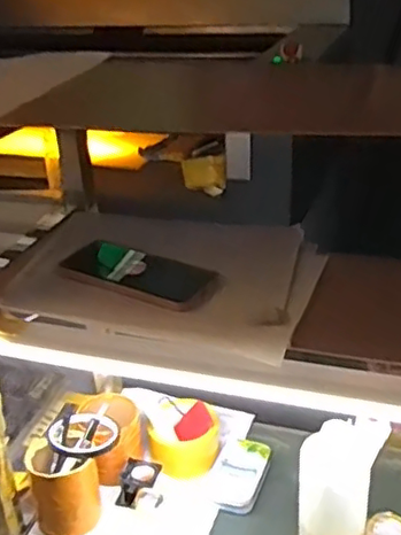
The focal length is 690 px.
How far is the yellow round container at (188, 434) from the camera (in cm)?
90.8
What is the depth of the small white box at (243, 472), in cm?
88.8
